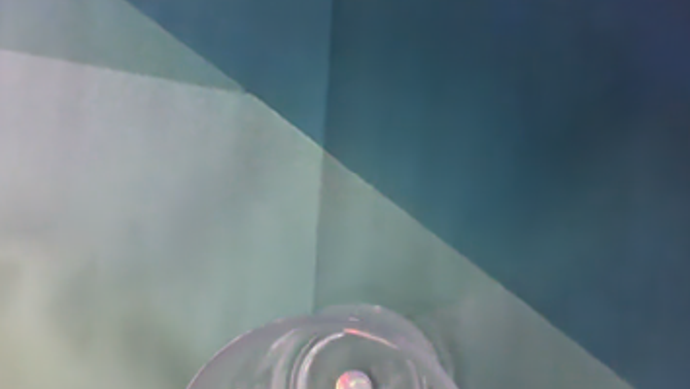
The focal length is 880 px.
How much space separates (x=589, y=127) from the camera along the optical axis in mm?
360

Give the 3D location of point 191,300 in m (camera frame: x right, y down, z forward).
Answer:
(-0.064, 0.044, 0.363)

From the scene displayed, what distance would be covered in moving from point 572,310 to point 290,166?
0.421 ft

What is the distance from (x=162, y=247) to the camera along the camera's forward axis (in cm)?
36.5

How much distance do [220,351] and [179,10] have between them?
0.143 metres

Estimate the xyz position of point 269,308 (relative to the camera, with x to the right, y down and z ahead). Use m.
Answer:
(-0.031, 0.047, 0.362)

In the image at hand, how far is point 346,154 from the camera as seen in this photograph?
0.364m

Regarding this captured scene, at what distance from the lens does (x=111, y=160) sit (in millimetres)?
368

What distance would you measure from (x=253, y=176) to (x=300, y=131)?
0.027m

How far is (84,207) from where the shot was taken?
14.48 inches

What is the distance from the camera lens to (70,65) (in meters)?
0.372

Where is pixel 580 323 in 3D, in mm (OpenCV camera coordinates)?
(94, 52, 356)

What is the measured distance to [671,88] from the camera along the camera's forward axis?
359 millimetres

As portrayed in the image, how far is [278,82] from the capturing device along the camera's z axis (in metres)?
0.367

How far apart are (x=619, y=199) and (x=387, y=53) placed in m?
0.111

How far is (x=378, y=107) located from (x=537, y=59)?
0.068m

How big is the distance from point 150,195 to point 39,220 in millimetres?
48

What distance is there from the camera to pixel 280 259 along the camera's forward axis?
36.3 centimetres
